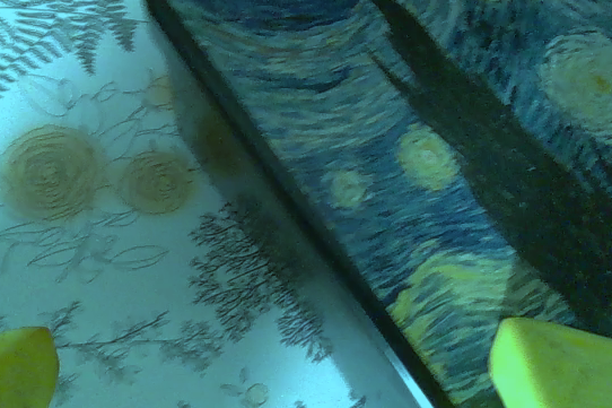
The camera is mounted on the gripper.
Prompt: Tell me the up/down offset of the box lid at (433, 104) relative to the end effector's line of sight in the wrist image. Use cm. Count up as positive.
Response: 4.3

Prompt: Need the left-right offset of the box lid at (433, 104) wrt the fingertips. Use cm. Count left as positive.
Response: -3.8

